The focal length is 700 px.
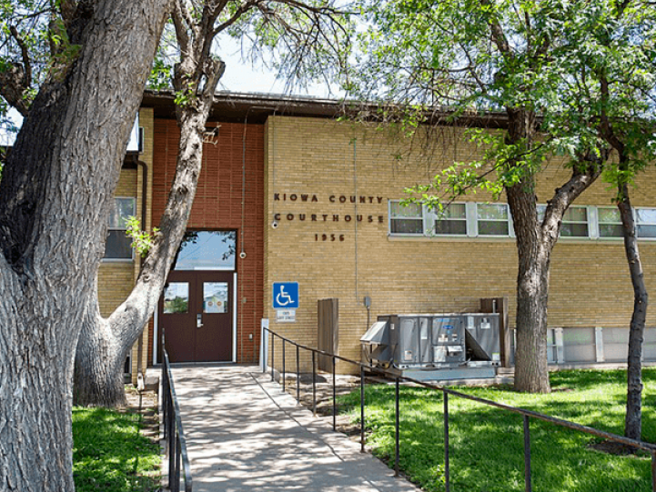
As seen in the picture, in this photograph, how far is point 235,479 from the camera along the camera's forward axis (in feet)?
22.2

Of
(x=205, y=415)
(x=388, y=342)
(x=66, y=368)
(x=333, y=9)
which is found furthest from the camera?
(x=388, y=342)

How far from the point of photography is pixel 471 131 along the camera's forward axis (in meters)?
10.5

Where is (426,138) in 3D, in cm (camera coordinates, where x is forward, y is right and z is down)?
(1404, 199, -217)

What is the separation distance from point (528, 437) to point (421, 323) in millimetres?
9792

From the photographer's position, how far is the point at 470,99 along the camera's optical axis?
323 inches

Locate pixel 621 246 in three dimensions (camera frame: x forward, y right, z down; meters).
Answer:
(17.48, 7.39, 0.00)

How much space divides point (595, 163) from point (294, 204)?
8390 mm

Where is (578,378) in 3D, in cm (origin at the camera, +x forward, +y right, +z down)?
(1420, 506, 268)

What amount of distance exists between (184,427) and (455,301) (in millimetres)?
8643

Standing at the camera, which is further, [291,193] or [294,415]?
[291,193]

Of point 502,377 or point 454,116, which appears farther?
point 502,377

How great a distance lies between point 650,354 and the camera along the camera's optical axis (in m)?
17.9

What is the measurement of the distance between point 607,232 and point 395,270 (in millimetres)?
5910

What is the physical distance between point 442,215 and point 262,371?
18.2ft

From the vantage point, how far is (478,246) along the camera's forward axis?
16.8 m

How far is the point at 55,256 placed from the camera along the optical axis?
468 cm

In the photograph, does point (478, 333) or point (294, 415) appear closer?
point (294, 415)

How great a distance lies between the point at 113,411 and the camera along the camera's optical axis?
10068mm

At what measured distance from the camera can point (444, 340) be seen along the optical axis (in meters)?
14.4

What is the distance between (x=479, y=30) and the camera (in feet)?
28.0

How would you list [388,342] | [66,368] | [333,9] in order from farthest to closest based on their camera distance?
[388,342] > [333,9] > [66,368]

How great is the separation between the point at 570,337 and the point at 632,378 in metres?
10.3
